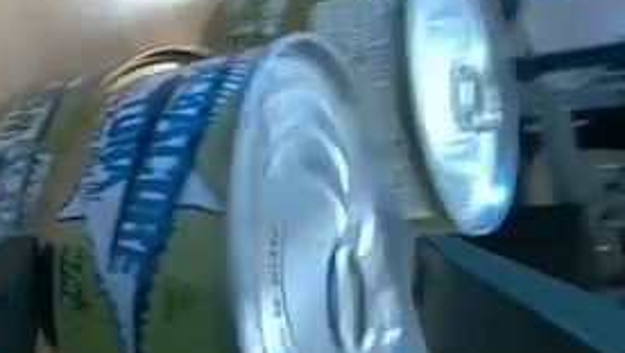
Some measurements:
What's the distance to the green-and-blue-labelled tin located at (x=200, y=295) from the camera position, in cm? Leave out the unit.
10.0
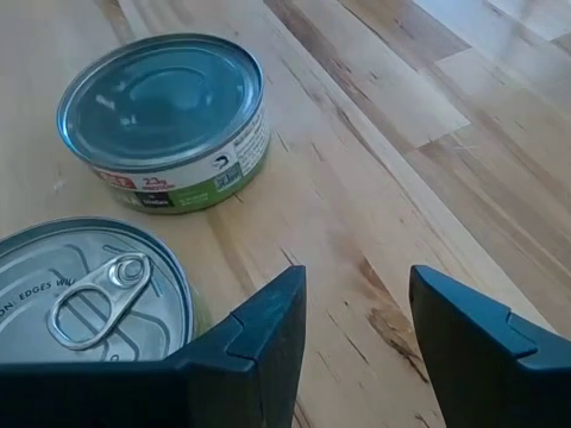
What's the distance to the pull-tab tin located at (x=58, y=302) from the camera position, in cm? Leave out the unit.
12.4
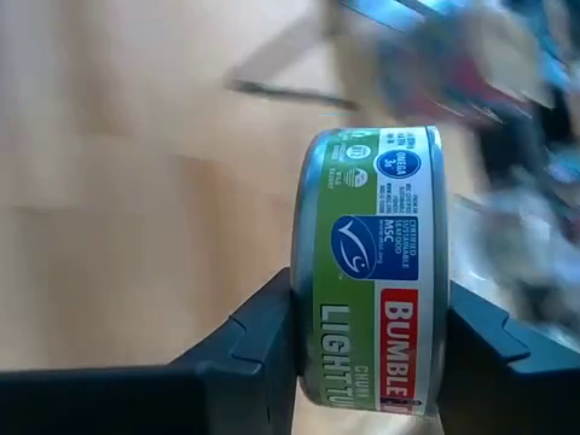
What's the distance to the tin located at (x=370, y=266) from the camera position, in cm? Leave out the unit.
7.8
